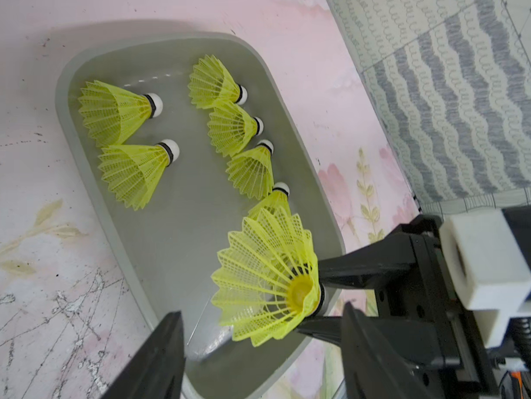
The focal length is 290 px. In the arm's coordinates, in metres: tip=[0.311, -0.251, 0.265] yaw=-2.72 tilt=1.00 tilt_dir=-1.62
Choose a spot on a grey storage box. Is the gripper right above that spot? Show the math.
Grey storage box: at (69, 89)
Spot straight below the gripper: (116, 303)
Gap right in the image ≈ -0.076 m
Gap up in the image ≈ 0.161 m
Image right, in the arm's axes = (cos(yaw), sin(yaw)) = (cos(-2.72), sin(-2.72)) = (-0.912, -0.409)
Image up, in the arm's axes = (-sin(yaw), cos(yaw)) = (0.409, -0.912)
Move = gap right · image right + gap up · image up = -0.076 · (-0.912, -0.409) + 0.161 · (0.409, -0.912) = (0.135, -0.116) m
Target = tip + move = (0.311, -0.251) + (0.135, -0.116) = (0.446, -0.367) m
Length of the move = √(0.135² + (-0.116)²) = 0.178 m
Lined up (within 0.02 m)? 0.178 ≥ 0.02, so no
